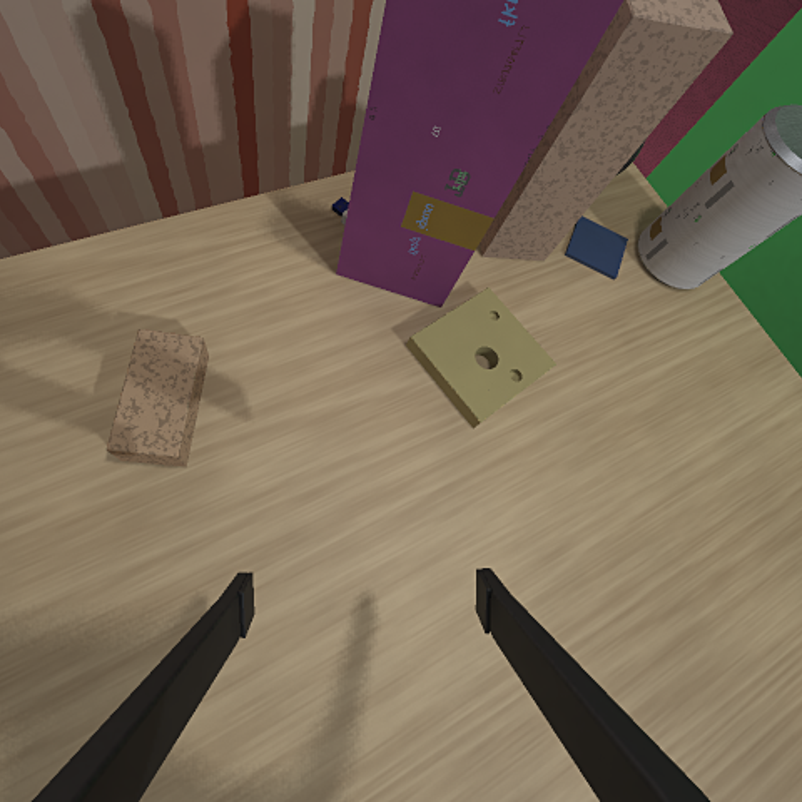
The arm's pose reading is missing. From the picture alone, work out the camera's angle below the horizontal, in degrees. 65
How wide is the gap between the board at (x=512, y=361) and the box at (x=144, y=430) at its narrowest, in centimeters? 13.3
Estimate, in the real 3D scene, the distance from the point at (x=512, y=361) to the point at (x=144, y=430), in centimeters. 23.8
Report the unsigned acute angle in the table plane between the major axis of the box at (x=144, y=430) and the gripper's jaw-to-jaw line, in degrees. 86
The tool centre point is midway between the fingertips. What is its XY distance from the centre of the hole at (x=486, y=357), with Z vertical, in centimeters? 17.9
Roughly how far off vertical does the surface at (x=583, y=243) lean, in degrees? 90
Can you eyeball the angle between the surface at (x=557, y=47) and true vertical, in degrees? 0
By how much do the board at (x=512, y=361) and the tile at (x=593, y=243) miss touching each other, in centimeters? 9.0
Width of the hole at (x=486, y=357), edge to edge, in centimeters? 1.7
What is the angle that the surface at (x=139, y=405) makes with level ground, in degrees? 0
